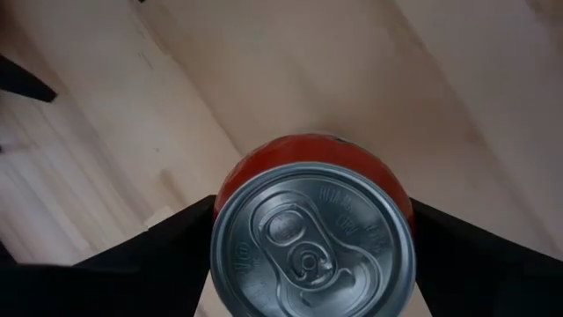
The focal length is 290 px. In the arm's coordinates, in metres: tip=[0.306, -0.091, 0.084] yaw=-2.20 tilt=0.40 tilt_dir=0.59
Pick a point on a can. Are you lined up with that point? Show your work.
Can: at (313, 247)
Where the gripper would land: (309, 210)
Gap right in the picture ≈ 0.009 m
Gap up in the picture ≈ 0.001 m
Picture right, in the arm's axes = (cos(yaw), sin(yaw)) = (cos(-2.20), sin(-2.20)) = (-0.589, -0.808)
Picture up, in the arm's axes = (-sin(yaw), cos(yaw)) = (0.808, -0.589)
Move = gap right × picture right + gap up × picture up = 0.009 × (-0.589, -0.808) + 0.001 × (0.808, -0.589) = (-0.004, -0.008) m
Goal = tip + move = (0.306, -0.091) + (-0.004, -0.008) = (0.302, -0.099) m
Length of the move = √((-0.004)² + (-0.008)²) = 0.009 m
Lined up (within 0.02 m)? 0.009 < 0.02, so yes
